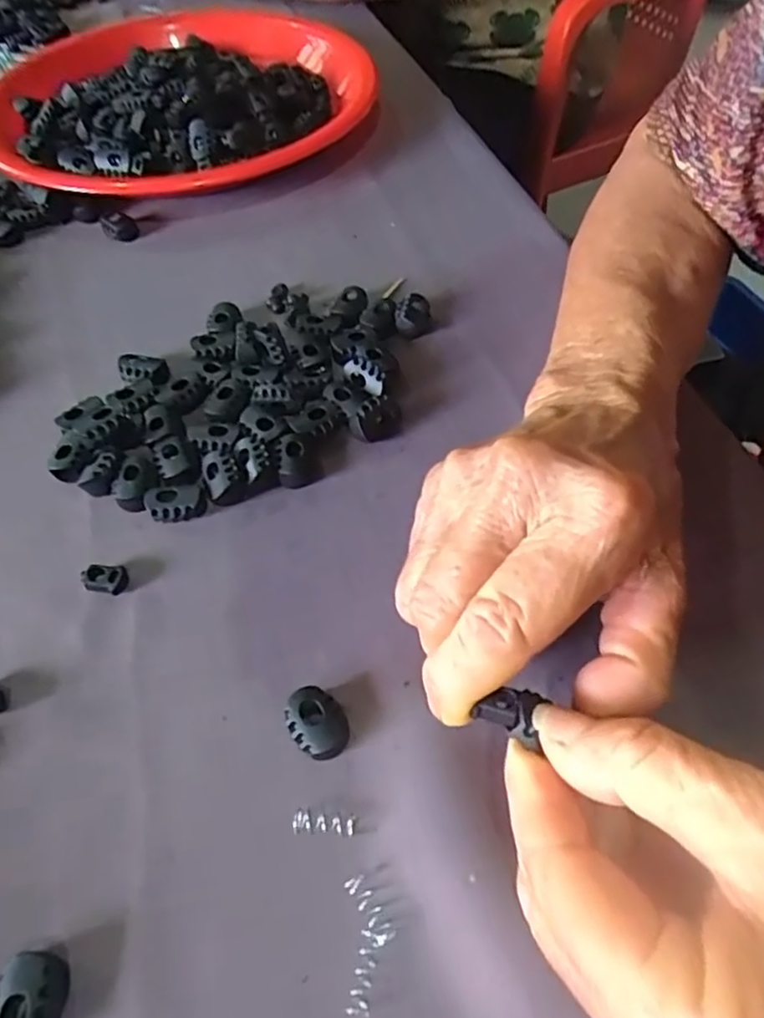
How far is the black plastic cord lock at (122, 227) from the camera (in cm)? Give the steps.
Endpoints: (101, 227), (138, 227)
Actual size ≈ 2.1 cm
Size in the image = 138 - 101 = 37 px
Focal length ≈ 650 px
Distance from the camera = focal length · actual size / size in the image = 650 · 2.1 / 37 = 36.9 cm
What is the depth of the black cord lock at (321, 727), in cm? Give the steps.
Endpoints: (317, 686), (317, 760)
Actual size ≈ 2.3 cm
Size in the image = 760 - 686 = 74 px
Distance from the camera = focal length · actual size / size in the image = 650 · 2.3 / 74 = 20.2 cm
